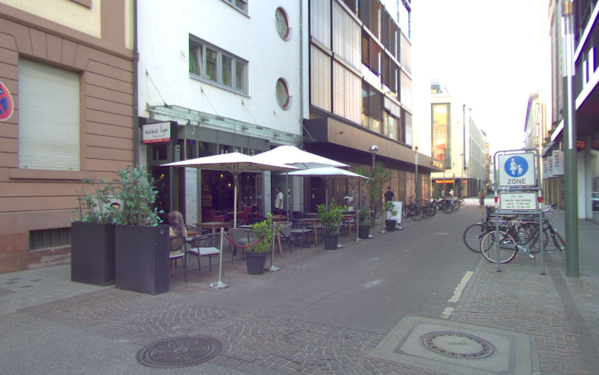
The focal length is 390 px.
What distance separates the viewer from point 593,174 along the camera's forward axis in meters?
17.7

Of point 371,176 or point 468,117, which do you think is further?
point 468,117

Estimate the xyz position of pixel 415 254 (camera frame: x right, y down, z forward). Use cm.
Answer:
(288, 160, 960)

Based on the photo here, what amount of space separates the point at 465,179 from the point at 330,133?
61.2m

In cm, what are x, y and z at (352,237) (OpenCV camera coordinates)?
(178, 163, 1301)

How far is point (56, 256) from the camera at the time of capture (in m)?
7.93

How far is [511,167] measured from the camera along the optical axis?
6.99m

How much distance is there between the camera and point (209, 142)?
39.8 feet

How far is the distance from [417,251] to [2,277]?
8.90 metres

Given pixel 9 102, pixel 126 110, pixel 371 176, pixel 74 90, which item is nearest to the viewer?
pixel 9 102

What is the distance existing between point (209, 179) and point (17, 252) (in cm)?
1235

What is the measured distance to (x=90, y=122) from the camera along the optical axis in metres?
8.65

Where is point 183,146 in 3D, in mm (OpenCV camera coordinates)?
(-3320, -1145, 11165)

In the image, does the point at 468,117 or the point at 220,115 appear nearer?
the point at 220,115

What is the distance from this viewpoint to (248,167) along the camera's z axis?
10180mm

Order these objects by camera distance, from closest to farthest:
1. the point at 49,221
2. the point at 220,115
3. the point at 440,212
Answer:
the point at 49,221, the point at 220,115, the point at 440,212

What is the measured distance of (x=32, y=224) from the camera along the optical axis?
7553 millimetres

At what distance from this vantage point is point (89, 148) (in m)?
8.61

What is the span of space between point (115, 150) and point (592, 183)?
19.8m

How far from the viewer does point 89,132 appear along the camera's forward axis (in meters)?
8.59

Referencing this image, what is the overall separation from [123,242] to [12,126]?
3.51m

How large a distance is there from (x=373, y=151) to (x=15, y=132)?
14.2 m

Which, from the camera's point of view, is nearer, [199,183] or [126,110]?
[126,110]
